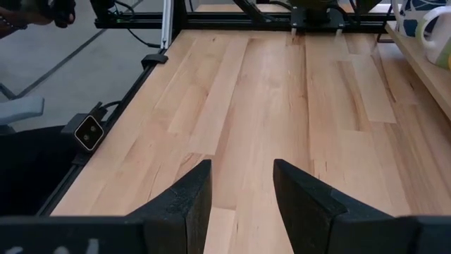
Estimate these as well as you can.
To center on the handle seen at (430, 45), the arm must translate right.
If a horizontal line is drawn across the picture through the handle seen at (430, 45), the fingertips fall below it.
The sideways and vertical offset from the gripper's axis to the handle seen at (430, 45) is 325 mm right and 52 mm up.
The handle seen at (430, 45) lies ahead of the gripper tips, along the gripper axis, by 297 mm.
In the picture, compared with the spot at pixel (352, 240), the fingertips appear higher.
